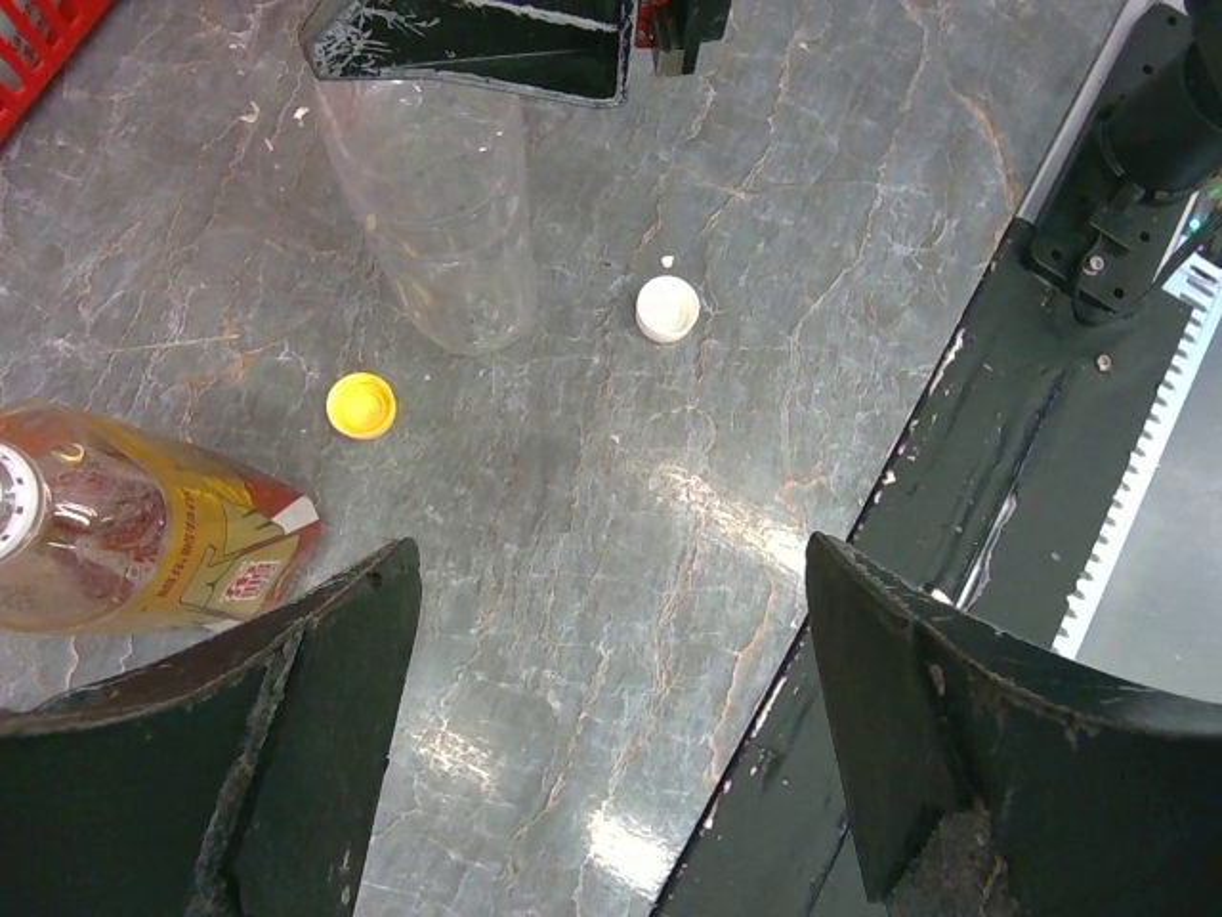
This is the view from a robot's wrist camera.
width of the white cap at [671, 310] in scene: 3 cm
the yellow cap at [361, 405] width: 3 cm
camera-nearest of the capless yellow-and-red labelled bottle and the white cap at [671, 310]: the capless yellow-and-red labelled bottle
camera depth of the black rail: 39 cm
